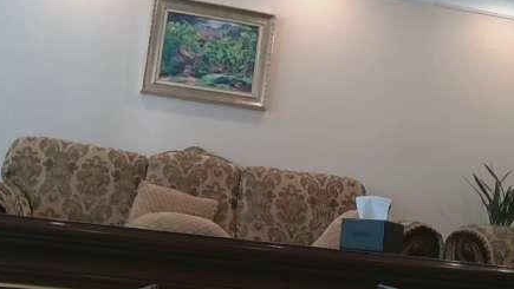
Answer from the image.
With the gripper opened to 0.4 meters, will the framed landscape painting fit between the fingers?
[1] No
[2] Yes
[1]
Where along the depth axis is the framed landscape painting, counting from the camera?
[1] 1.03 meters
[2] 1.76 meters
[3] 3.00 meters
[3]
